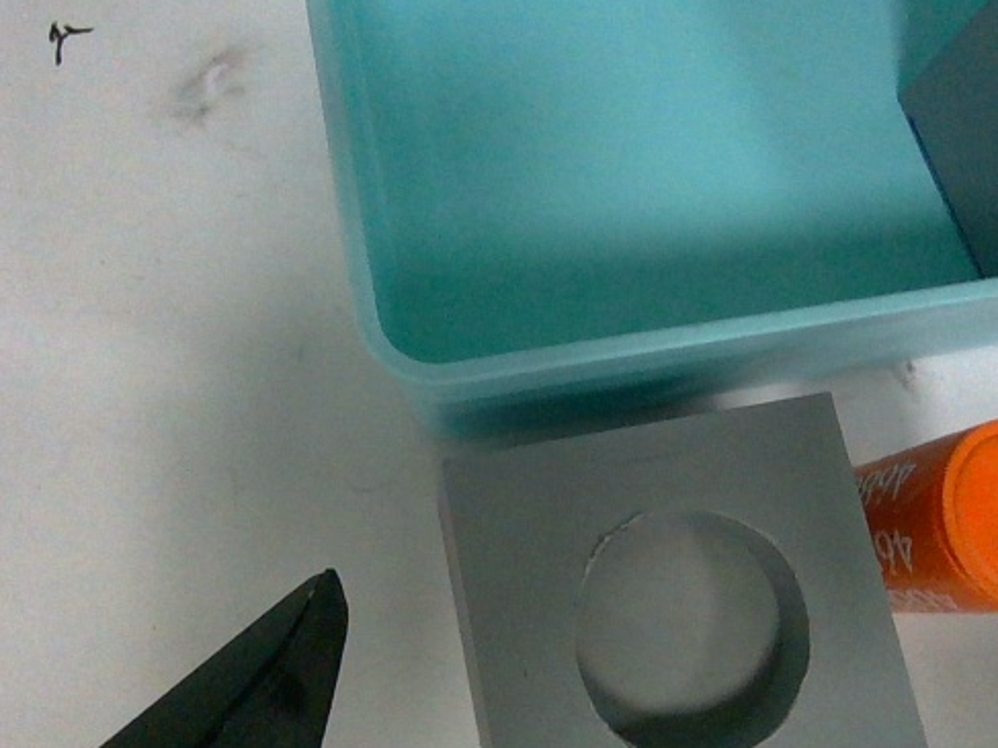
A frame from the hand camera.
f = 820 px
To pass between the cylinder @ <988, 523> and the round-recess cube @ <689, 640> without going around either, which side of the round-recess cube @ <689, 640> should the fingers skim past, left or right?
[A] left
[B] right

[B] right

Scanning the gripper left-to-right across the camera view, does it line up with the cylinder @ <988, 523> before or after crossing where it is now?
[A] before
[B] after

[B] after

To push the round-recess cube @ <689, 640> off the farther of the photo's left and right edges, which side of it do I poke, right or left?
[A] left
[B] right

[B] right

